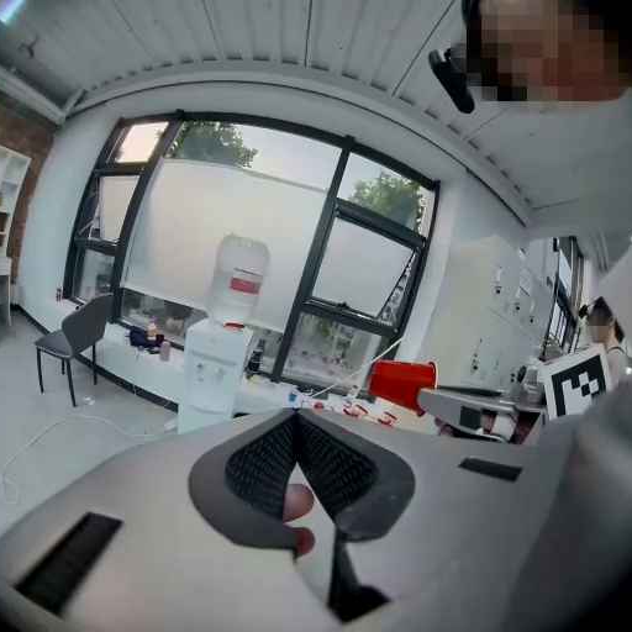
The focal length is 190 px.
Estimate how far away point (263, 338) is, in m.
1.540
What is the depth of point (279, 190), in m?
1.343
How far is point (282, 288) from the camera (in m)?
1.457
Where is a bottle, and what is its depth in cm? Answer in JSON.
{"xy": [243, 259], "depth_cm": 81.5}
